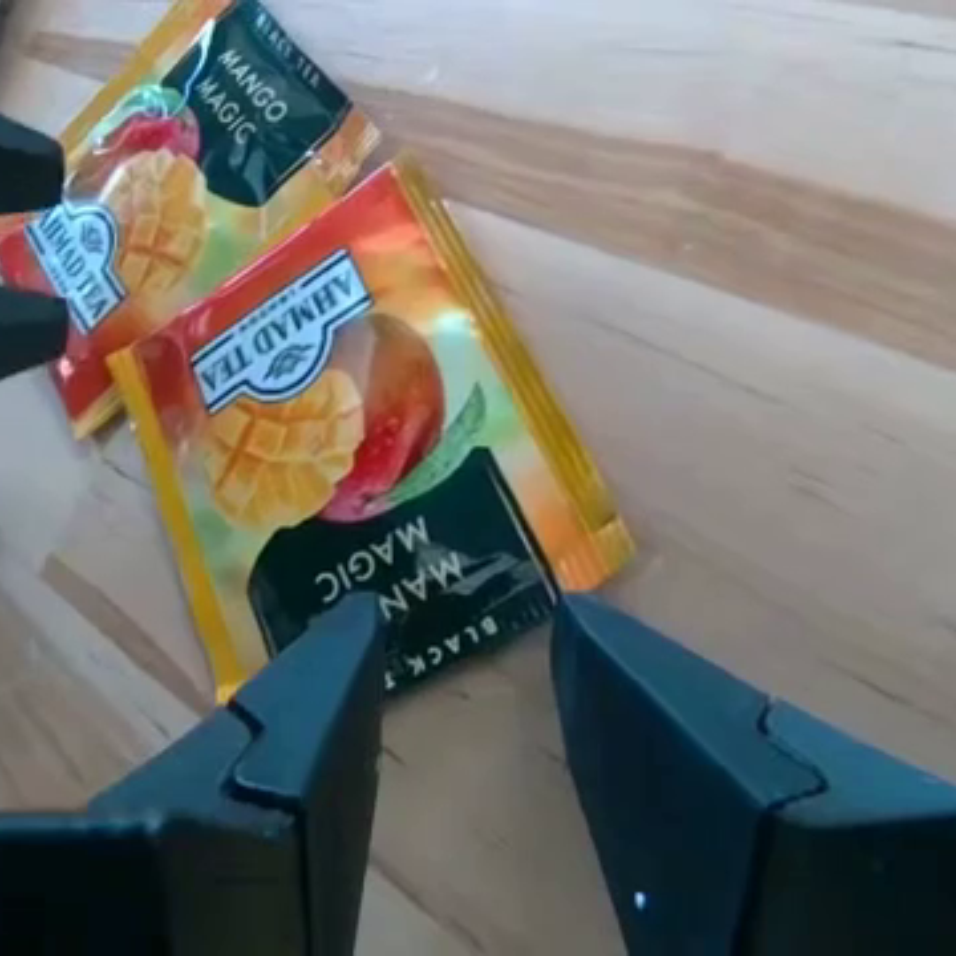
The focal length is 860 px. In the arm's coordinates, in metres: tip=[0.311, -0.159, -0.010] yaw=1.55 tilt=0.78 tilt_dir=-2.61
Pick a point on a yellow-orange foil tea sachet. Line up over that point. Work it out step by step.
Yellow-orange foil tea sachet: at (370, 463)
Spot straight below the gripper: (492, 632)
Offset right in the picture ~ -0.018 m
Offset up in the picture ~ 0.025 m
Picture right, in the arm's axes = (cos(yaw), sin(yaw)) = (cos(1.55), sin(1.55)) = (0.021, 1.000)
Picture up, in the arm's axes = (-sin(yaw), cos(yaw)) = (-1.000, 0.021)
Move = offset right * picture right + offset up * picture up = -0.018 * (0.021, 1.000) + 0.025 * (-1.000, 0.021) = (-0.025, -0.017) m
New position = tip + move = (0.311, -0.159) + (-0.025, -0.017) = (0.286, -0.176) m
Length of the move = sqrt((-0.025)**2 + (-0.017)**2) = 0.030 m
Lined up to begin with (within 0.02 m)? 0.030 >= 0.02, so no
